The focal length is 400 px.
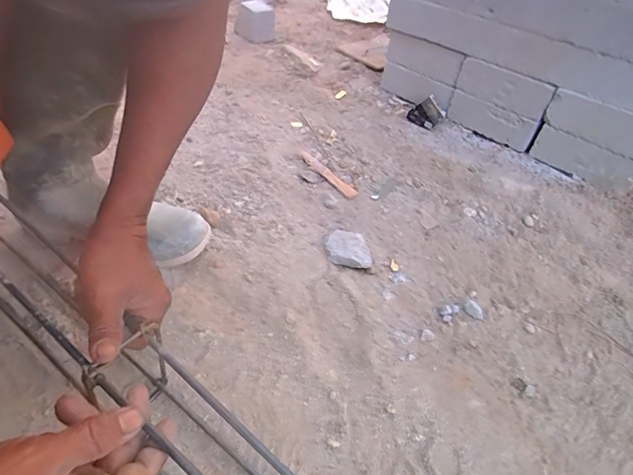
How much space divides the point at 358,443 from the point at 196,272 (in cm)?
29.1

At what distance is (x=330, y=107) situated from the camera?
34.88 inches

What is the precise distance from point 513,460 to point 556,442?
0.054 m

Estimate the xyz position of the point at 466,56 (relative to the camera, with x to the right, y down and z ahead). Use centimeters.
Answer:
(30.7, -37.2, 81.1)

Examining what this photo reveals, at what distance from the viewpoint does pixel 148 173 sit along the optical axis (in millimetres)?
351

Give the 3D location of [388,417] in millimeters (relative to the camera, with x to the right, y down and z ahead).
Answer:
(76, 190, 417)

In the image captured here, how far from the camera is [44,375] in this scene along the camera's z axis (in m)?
0.420

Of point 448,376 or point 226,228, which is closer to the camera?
point 448,376

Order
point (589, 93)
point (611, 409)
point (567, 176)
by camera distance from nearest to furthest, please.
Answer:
point (611, 409), point (589, 93), point (567, 176)

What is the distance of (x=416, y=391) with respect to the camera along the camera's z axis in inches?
17.24

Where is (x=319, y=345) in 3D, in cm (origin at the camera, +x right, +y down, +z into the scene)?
(0.3, 12.9, 47.4)

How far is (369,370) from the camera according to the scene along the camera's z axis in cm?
45.2

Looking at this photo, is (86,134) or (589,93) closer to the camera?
(86,134)

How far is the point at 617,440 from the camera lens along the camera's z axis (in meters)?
0.417

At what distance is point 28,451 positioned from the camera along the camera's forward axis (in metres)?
0.212

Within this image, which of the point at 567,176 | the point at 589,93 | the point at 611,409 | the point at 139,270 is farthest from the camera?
the point at 567,176

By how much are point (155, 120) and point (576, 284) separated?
0.585m

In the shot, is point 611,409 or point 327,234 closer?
point 611,409

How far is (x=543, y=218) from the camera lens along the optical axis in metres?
0.667

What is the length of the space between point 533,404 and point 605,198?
0.485 metres

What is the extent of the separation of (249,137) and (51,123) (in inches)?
15.51

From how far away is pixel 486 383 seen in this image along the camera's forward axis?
45.1cm

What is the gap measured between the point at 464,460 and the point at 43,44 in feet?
1.864
